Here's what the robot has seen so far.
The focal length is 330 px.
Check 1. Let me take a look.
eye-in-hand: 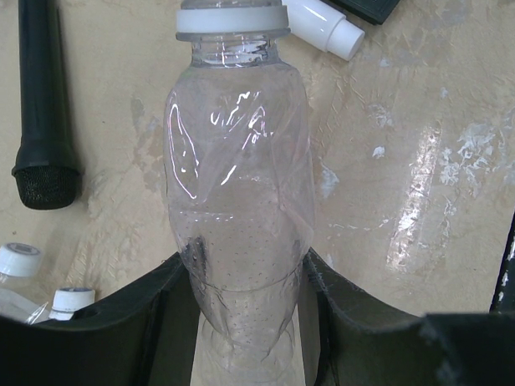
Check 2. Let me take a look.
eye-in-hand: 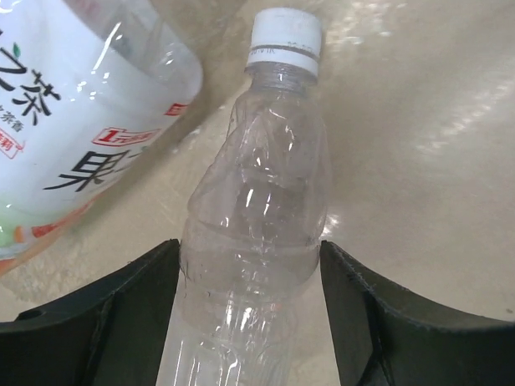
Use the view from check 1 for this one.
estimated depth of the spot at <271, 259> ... 9.4 cm
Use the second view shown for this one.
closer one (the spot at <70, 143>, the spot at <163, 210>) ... the spot at <70, 143>
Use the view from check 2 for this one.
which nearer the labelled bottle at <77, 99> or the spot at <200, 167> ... the labelled bottle at <77, 99>
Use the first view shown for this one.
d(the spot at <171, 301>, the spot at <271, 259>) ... 3.1 cm
